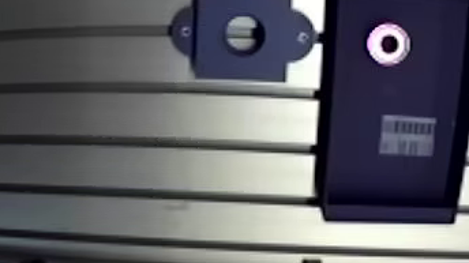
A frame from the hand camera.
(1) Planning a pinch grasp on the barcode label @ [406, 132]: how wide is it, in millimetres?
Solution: It's about 36 mm across.
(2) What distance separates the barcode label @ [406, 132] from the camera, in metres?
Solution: Somewhere near 0.451 m.
